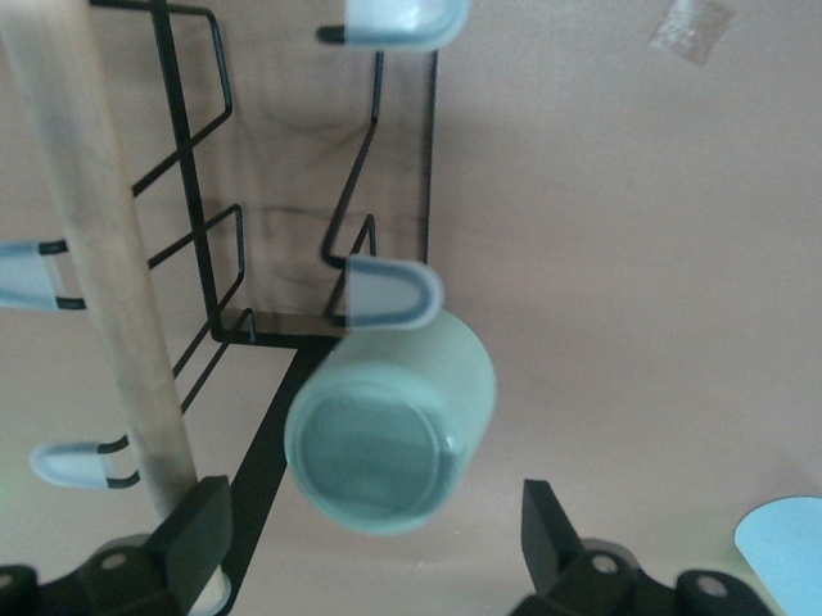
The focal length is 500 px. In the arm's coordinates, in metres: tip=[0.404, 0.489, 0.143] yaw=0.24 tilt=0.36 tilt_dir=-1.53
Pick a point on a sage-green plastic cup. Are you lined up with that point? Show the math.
Sage-green plastic cup: at (387, 424)
Where the gripper would land: (384, 472)
Offset right in the image: about 0.000 m
Offset up in the image: about 0.018 m
Image right, in the arm's axes = (cos(yaw), sin(yaw)) = (cos(0.24), sin(0.24)) = (0.971, 0.238)
Image up, in the arm's axes = (-sin(yaw), cos(yaw)) = (-0.238, 0.971)
Move = offset right * image right + offset up * image up = 0.000 * (0.971, 0.238) + 0.018 * (-0.238, 0.971) = (-0.004, 0.017) m
New position = tip + move = (0.404, 0.489) + (-0.004, 0.017) = (0.400, 0.506) m
Length of the move = sqrt((-0.004)^2 + 0.017^2) = 0.017 m
Lined up (within 0.02 m)? 0.017 < 0.02, so yes
